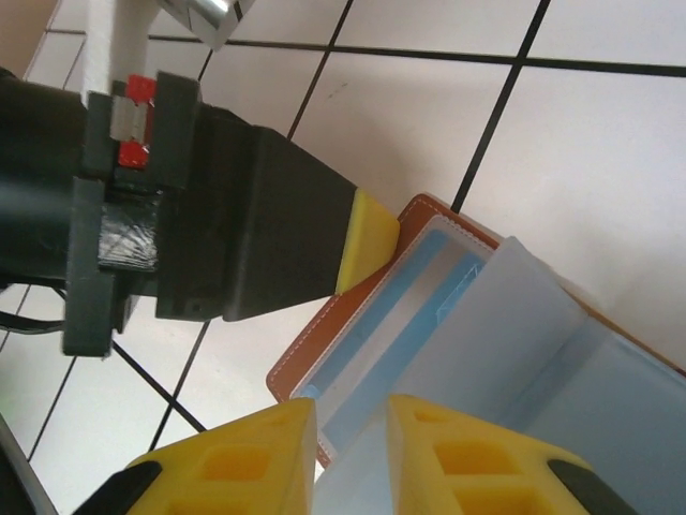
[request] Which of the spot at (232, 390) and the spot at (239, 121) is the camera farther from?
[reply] spot at (232, 390)
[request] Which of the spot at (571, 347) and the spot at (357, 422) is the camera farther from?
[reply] spot at (357, 422)
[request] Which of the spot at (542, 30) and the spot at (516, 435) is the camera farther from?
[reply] spot at (542, 30)
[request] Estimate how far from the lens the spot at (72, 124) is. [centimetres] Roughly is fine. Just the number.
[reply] 10
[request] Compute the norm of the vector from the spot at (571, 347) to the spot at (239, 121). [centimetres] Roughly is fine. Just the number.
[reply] 12
